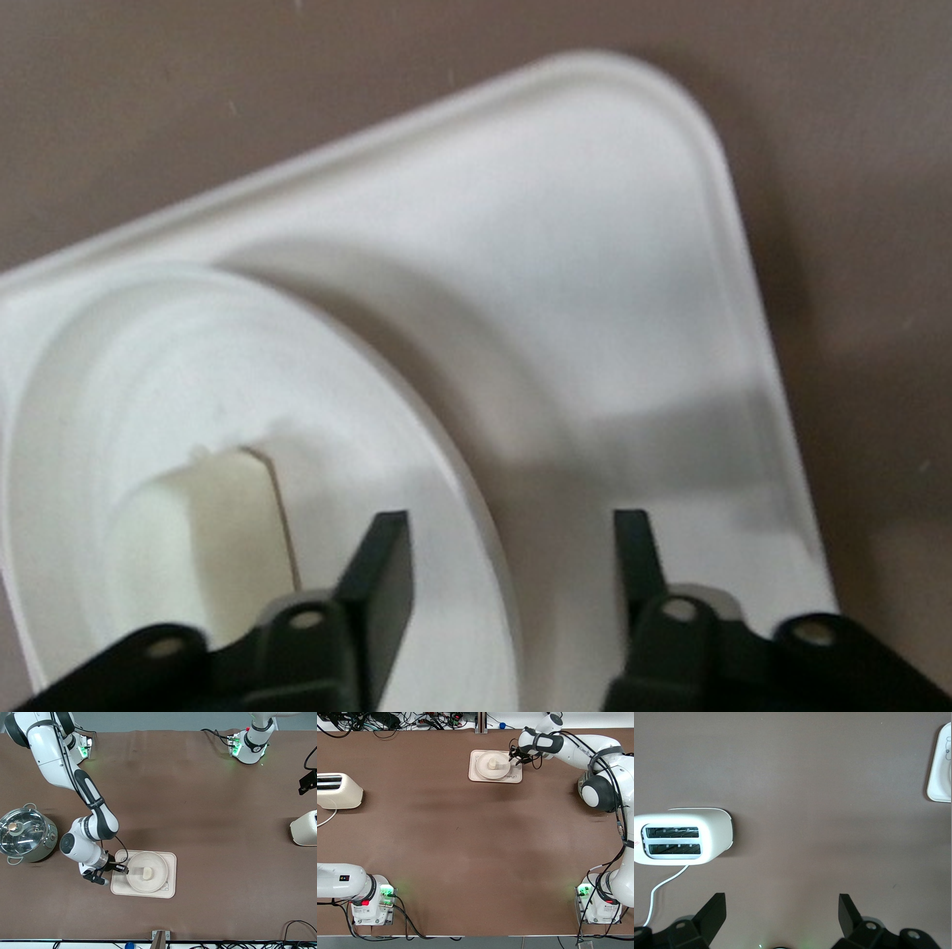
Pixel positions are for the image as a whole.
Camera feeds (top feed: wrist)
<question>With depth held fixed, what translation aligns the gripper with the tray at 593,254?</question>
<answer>20 millimetres right, 62 millimetres up.</answer>
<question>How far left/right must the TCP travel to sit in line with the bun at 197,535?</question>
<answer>94 millimetres left.</answer>
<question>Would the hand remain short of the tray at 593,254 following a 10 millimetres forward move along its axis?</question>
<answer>Yes.</answer>
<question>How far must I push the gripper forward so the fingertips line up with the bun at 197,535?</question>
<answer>51 millimetres.</answer>
